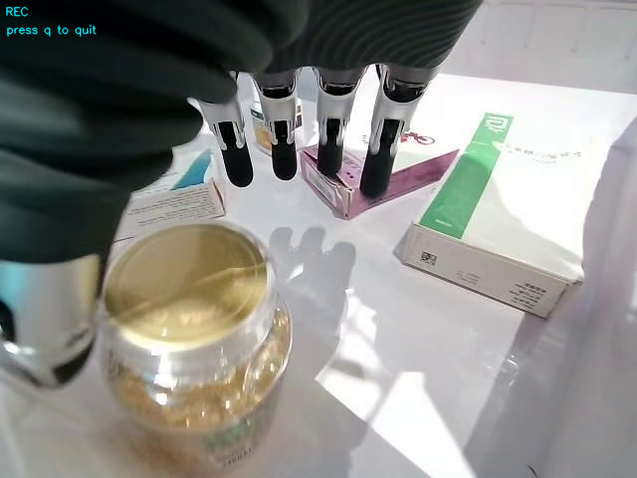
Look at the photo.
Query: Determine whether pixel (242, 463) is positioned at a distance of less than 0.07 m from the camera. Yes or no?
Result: no
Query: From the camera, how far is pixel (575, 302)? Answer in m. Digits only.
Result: 0.181
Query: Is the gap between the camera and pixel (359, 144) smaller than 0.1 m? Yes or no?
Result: no
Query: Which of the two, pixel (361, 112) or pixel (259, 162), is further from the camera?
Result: pixel (361, 112)
